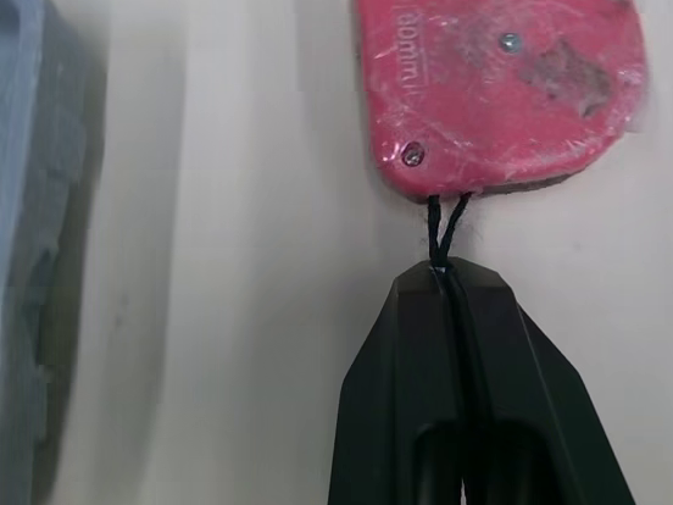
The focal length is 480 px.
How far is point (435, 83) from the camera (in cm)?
9.5
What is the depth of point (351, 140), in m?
0.109
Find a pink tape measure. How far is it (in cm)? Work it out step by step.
Position in the image: (494, 56)
Endpoints: (362, 70), (643, 44)
Size in the image = √((643 - 362)² + (70 - 44)²) = 282 px
True size ≈ 5.9 cm
Distance from the camera = focal length × true size / size in the image = 480 × 5.9 / 282 = 10.0 cm
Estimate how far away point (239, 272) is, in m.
0.104
